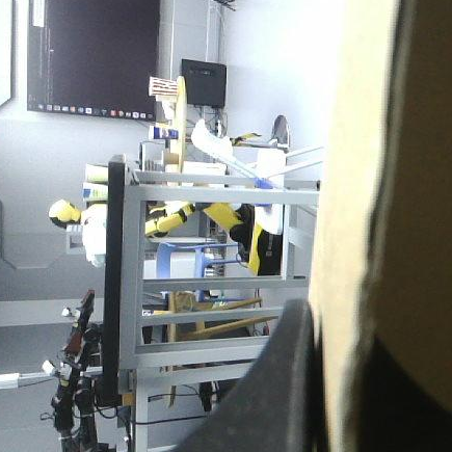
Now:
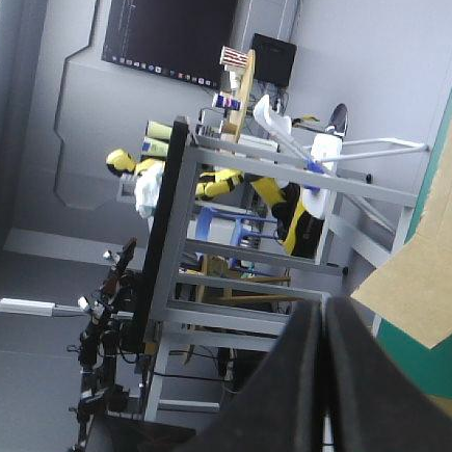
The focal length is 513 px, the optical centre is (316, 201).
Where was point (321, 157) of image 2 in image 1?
[267, 172]
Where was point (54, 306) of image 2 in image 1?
[19, 375]
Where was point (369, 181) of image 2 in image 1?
[318, 187]
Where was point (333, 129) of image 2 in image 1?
[276, 142]
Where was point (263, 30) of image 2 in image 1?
[190, 55]
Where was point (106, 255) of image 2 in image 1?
[65, 312]
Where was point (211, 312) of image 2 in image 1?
[185, 349]
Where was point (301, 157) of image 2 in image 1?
[248, 176]
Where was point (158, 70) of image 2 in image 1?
[88, 111]
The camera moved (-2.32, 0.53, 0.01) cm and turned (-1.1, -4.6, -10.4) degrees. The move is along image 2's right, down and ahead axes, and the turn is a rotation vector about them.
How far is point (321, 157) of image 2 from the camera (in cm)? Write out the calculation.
Same point in image 1: (267, 172)
Lens distortion: small
Corrected for the turn = (267, 172) rotated by (1.1, 4.6, 10.4) degrees = (315, 158)
Shift in x = 315 - 321 = -6 px, too small to triangulate
Depth by eye ≈ 240.2 cm
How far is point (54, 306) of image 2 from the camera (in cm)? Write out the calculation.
Same point in image 1: (19, 375)
Lens distortion: small
Corrected for the turn = (19, 375) rotated by (1.1, 4.6, 10.4) degrees = (49, 307)
Shift in x = 49 - 54 = -5 px, too small to triangulate
Depth by eye ≈ 214.3 cm
